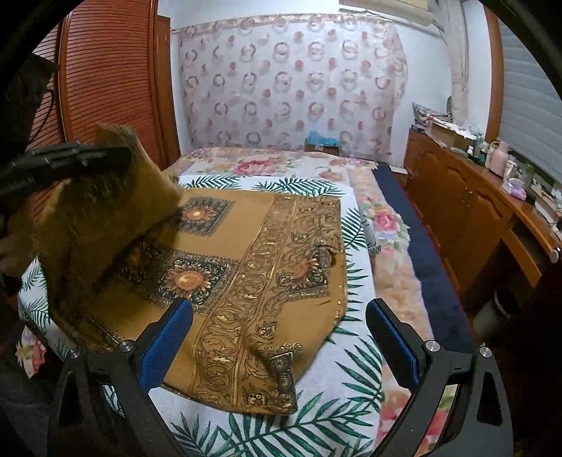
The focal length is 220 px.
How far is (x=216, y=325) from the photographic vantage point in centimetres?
20.8

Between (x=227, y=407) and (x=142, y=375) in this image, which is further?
(x=227, y=407)

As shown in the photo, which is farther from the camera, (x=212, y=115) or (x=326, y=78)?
(x=212, y=115)

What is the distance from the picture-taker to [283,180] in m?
0.47

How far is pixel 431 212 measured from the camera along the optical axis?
4.548 feet

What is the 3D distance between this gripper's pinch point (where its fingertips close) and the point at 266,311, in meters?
0.10

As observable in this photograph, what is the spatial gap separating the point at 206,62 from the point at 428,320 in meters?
2.49

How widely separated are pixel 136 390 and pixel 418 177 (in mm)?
2083

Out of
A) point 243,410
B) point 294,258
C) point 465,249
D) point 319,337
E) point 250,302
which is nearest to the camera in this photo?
point 243,410

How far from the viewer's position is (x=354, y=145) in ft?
6.09

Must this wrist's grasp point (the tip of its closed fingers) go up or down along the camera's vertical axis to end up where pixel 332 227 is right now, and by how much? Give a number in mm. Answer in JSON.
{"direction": "up", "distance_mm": 60}

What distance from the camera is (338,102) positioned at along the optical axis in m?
1.66

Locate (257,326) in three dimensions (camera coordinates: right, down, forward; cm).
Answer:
(-2.0, 8.0, 20.5)

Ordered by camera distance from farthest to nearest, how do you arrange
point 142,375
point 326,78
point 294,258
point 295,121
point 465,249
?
point 295,121 → point 326,78 → point 465,249 → point 294,258 → point 142,375

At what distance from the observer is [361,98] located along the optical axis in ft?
5.17

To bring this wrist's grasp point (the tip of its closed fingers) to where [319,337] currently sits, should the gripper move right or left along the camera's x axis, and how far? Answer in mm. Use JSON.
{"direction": "right", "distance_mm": 38}

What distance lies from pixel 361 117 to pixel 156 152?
1724mm

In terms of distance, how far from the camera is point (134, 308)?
0.22 m

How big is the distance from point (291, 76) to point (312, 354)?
2.13 m

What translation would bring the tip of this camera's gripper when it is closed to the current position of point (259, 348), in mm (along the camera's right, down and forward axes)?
(-17, 55, 50)

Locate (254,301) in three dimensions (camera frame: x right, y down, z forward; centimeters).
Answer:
(-2.6, 6.3, 23.8)

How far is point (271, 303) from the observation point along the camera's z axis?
23.5 centimetres

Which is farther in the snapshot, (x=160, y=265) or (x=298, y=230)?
(x=298, y=230)

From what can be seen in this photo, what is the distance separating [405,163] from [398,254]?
1687 mm

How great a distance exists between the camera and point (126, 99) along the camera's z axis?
2.641 feet

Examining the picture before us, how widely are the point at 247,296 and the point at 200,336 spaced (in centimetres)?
7.2

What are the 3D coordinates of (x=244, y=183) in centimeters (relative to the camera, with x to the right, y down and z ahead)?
(-7.1, -12.9, 45.6)
